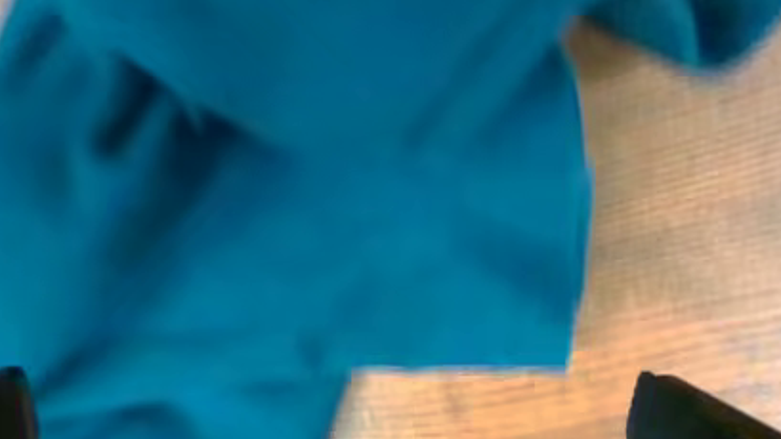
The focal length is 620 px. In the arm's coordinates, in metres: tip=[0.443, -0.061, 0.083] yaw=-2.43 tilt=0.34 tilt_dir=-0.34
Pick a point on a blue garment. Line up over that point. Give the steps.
Blue garment: pixel (247, 201)
Where the gripper would land: (400, 250)
Gap right in the picture: about -0.047 m
Gap up in the picture: about 0.013 m
Picture right, in the arm's axes = (cos(yaw), sin(yaw)) = (cos(-2.43), sin(-2.43)) = (-0.757, -0.653)
Picture up, in the arm's axes = (-sin(yaw), cos(yaw)) = (0.653, -0.757)
Move = gap right * picture right + gap up * picture up = -0.047 * (-0.757, -0.653) + 0.013 * (0.653, -0.757) = (0.044, 0.021) m
Goal = tip + move = (0.443, -0.061) + (0.044, 0.021) = (0.487, -0.040) m
Length of the move = sqrt(0.044^2 + 0.021^2) = 0.049 m
Lined up before the move (within 0.02 m)? 0.049 >= 0.02, so no
